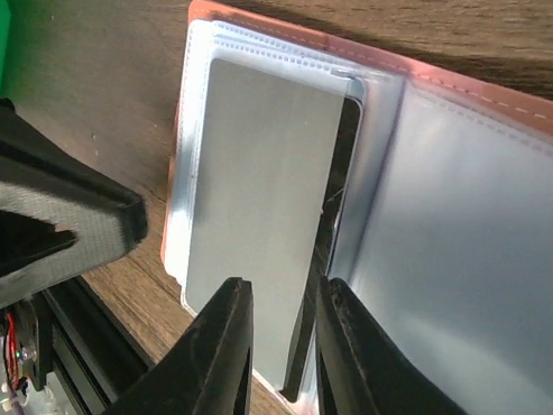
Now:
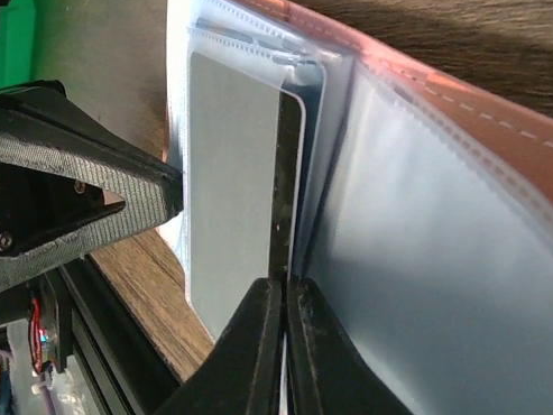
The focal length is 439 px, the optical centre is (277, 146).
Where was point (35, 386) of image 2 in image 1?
[5, 402]
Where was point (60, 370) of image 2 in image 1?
[38, 388]
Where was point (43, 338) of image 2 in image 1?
[18, 354]
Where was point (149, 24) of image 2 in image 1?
[158, 49]
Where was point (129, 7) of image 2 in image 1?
[133, 28]
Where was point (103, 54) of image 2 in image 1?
[99, 71]
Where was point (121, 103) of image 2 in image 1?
[121, 124]
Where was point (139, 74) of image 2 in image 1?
[145, 98]
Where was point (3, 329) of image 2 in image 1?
out of view
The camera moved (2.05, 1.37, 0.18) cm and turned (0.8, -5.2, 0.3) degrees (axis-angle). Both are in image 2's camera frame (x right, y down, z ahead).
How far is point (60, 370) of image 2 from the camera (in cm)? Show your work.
In image 1: (38, 388)
Lens distortion: small
Corrected for the turn = (38, 388) rotated by (-0.8, 5.2, -0.3) degrees = (87, 386)
Shift in x = 87 − 60 = 27 px
Pixels from centre = 87 − 277 = -190 px
Depth = (focal length × move right − pixels from centre × move ahead) / shift = (439 × 2.05 − (-190) × 0.18) / 27 = (899.95 − (-34.2)) / 27 = 934.15 / 27 = 34.6 cm
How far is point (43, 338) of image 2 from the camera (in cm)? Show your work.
In image 1: (18, 354)
Lens distortion: small
Corrected for the turn = (18, 354) rotated by (-0.8, 5.2, -0.3) degrees = (69, 353)
Shift in x = 69 − 43 = 26 px
Pixels from centre = 69 − 277 = -208 px
Depth = (focal length × move right − pixels from centre × move ahead) / shift = (439 × 2.05 − (-208) × 0.18) / 26 = (899.95 − (-37.44)) / 26 = 937.39 / 26 = 36.1 cm
